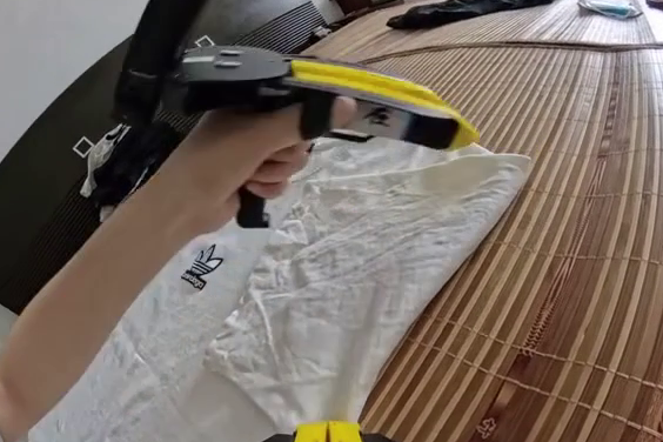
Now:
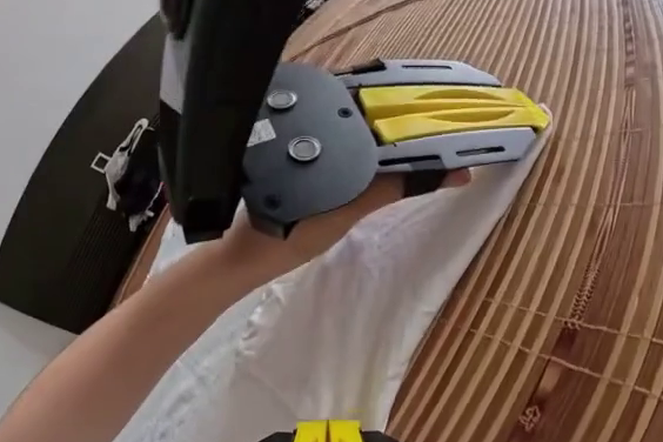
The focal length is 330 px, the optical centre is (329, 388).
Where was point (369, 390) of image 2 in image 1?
[341, 397]
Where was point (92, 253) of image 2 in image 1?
[55, 239]
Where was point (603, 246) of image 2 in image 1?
[558, 290]
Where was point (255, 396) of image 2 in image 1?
[222, 397]
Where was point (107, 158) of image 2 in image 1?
[90, 143]
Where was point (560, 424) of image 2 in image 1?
[513, 433]
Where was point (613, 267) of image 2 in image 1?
[565, 306]
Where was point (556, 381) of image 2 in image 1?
[511, 397]
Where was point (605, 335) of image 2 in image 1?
[555, 362]
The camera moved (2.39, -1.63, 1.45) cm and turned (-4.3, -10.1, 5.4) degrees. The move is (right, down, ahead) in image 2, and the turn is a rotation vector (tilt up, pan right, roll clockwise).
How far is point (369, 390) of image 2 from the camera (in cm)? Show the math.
Same point in image 1: (341, 397)
Lens distortion: small
Without the rotation = (341, 397) rotated by (4.3, 10.1, -5.4) degrees = (400, 368)
Disparity in x = 400 − 369 = 31 px
Pixels from centre = 400 − 329 = 71 px
Depth = (focal length × move right − pixels from centre × move ahead) ÷ disparity = (330 × 2.39 − 71 × 1.45) ÷ 31 = (788.7 − 102.95) ÷ 31 = 685.75 ÷ 31 = 22.1 cm
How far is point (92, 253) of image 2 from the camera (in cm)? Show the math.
Same point in image 1: (55, 239)
Lens distortion: too large to triangulate
Estimated depth ≈ 136.0 cm
